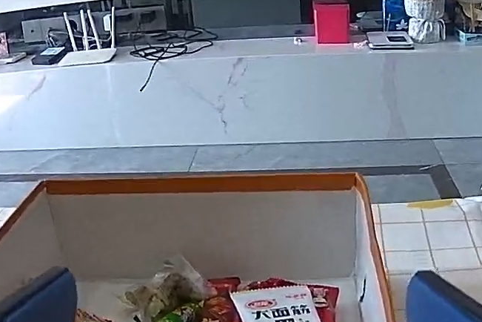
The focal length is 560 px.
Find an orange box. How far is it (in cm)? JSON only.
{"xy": [307, 228], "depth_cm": 48.5}
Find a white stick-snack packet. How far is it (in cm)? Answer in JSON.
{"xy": [278, 315], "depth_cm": 39.4}
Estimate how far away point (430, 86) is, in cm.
171.6
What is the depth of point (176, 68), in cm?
176.8
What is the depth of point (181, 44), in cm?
190.6
